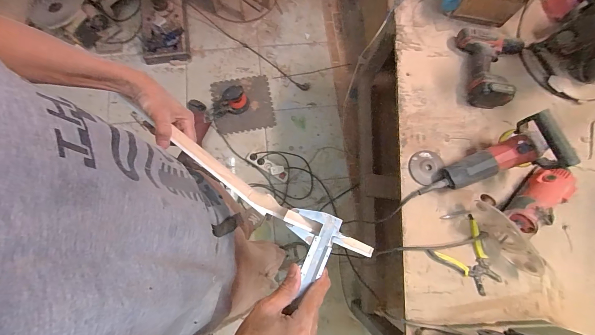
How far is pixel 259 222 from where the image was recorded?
1302mm

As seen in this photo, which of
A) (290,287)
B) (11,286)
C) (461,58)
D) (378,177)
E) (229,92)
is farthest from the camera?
(229,92)

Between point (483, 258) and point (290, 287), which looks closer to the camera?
point (290, 287)

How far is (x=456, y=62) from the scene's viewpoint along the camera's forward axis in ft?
2.50

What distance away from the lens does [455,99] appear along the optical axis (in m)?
0.73

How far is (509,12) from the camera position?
0.74 meters

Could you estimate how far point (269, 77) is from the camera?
1497 millimetres

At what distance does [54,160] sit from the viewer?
193mm

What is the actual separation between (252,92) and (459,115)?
1.03 m

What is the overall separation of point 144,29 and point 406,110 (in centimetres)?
136.1

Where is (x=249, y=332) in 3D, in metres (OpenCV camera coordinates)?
(-0.052, 0.179, 0.299)

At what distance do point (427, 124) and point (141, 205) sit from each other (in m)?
0.68

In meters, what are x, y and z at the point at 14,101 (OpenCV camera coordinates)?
(-0.188, -0.044, 0.184)

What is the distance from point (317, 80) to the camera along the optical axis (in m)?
1.51

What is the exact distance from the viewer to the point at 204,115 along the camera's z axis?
4.621ft

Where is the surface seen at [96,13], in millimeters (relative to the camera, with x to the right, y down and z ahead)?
(-1032, -791, 1422)

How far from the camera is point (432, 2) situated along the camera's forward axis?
800 millimetres

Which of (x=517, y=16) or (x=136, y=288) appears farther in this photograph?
(x=517, y=16)

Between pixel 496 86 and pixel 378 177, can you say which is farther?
pixel 378 177

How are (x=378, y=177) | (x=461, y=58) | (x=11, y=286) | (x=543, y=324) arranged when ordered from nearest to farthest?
(x=11, y=286) < (x=543, y=324) < (x=461, y=58) < (x=378, y=177)

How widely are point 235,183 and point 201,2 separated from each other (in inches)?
60.30

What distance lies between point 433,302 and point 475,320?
0.10 metres

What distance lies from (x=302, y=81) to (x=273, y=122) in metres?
0.28
